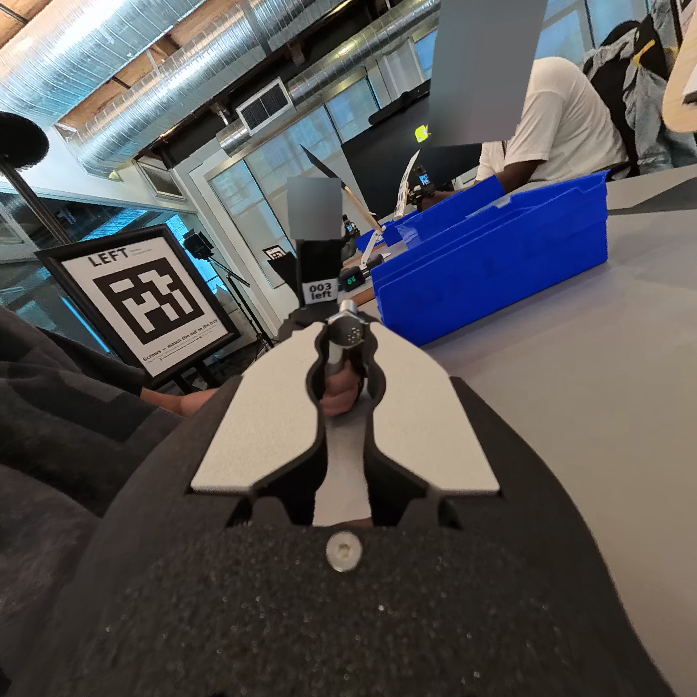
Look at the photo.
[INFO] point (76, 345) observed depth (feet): 1.2
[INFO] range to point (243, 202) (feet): 15.9
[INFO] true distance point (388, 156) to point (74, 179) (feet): 10.6
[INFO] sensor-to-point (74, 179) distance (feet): 9.0
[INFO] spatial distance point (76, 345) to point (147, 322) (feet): 0.9
